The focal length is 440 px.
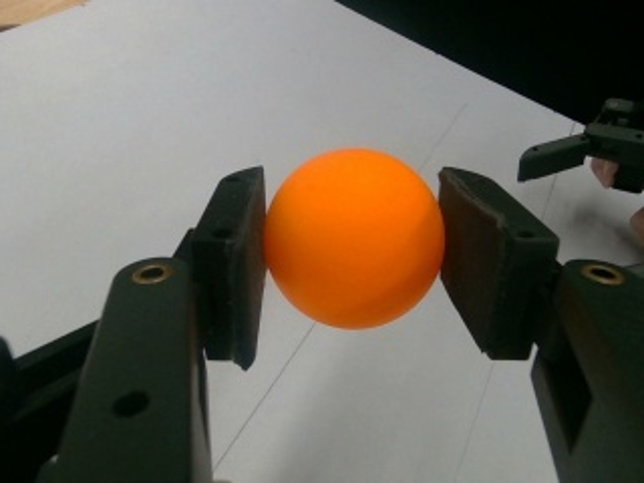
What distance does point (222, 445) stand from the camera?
0.18 m

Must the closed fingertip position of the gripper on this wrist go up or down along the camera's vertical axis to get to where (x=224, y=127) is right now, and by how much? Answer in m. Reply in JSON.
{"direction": "up", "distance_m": 0.073}

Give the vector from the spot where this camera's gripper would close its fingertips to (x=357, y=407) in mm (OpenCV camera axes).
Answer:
(11, 83, 97)

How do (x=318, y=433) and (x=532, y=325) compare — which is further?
(x=318, y=433)

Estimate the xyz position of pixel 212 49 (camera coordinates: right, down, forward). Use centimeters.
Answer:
(-8.8, -15.5, 35.1)

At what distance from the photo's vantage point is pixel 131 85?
303 millimetres

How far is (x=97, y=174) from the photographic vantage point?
0.25 meters

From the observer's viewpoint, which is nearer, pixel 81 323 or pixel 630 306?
pixel 630 306

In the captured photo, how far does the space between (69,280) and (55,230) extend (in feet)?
0.11

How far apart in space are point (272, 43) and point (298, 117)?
0.10 metres

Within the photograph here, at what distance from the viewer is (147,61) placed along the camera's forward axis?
323mm

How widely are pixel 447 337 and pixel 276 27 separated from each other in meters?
0.31

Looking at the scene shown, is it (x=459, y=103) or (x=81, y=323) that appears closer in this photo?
(x=81, y=323)

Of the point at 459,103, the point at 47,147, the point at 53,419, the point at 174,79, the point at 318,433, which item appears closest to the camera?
the point at 53,419

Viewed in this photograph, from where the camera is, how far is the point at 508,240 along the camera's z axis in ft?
0.26

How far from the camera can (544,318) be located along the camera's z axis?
0.265ft

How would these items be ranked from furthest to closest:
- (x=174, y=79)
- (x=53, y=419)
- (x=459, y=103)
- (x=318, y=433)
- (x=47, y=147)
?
1. (x=459, y=103)
2. (x=174, y=79)
3. (x=47, y=147)
4. (x=318, y=433)
5. (x=53, y=419)

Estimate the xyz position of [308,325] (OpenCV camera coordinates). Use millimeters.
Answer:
(-7, 43, 224)

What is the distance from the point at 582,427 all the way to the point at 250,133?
0.27 m

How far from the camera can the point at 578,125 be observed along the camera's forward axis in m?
0.41

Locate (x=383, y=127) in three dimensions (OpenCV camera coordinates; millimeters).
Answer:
(48, -88, 340)

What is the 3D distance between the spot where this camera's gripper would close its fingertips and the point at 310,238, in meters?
0.02

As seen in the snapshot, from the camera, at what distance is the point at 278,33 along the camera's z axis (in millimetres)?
388

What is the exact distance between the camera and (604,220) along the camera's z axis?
0.33 metres

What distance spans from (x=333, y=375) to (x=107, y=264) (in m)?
0.12

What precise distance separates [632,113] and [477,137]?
0.11 meters

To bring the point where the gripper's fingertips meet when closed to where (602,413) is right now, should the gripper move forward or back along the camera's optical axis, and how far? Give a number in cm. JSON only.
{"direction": "back", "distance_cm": 4.9}
